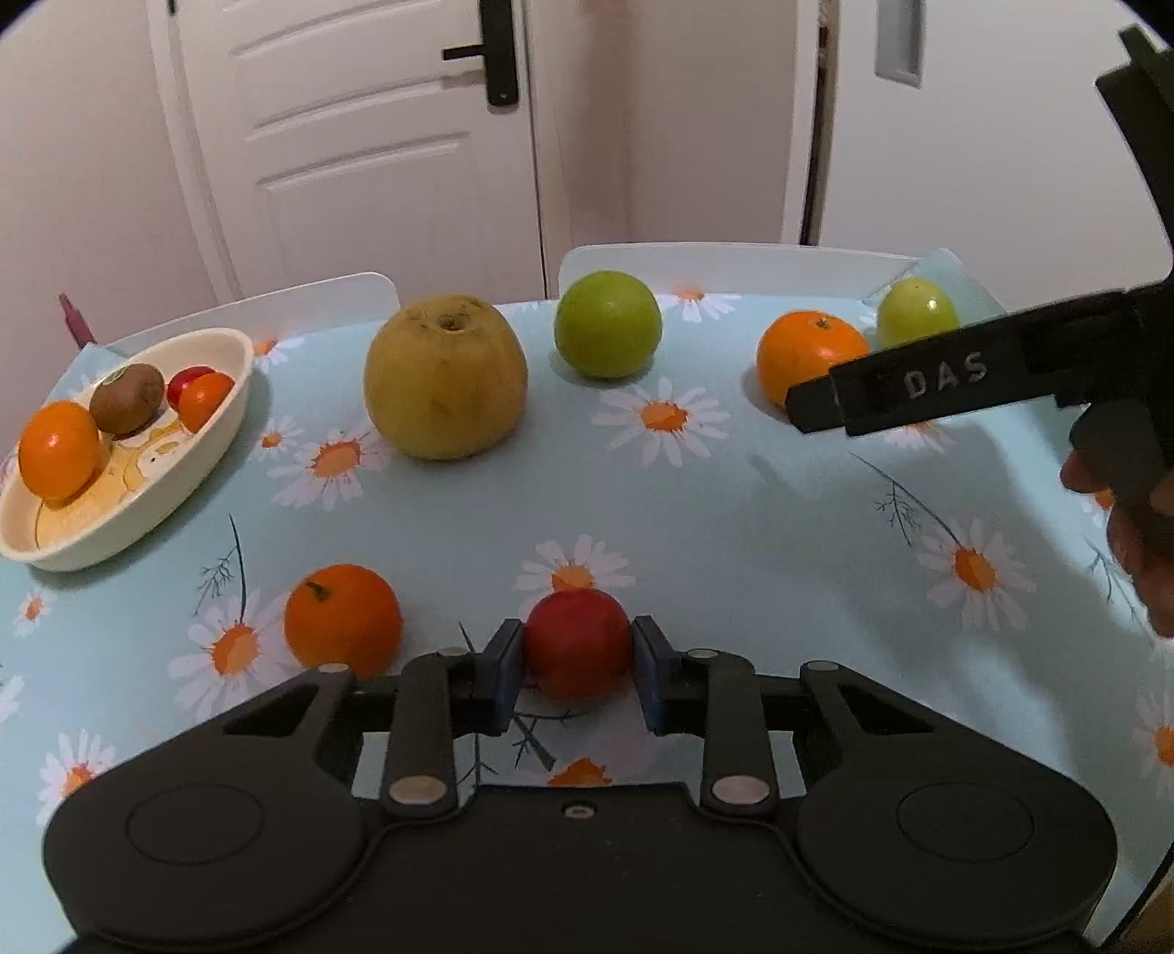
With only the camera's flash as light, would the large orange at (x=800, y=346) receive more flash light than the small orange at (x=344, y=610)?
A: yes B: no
B

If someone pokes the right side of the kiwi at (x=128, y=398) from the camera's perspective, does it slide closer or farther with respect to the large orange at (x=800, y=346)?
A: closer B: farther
B

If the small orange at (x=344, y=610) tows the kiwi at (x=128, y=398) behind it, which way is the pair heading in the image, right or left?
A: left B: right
B

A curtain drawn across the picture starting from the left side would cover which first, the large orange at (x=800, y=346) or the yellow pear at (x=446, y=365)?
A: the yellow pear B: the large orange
A

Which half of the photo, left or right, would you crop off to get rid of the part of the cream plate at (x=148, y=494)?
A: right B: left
B

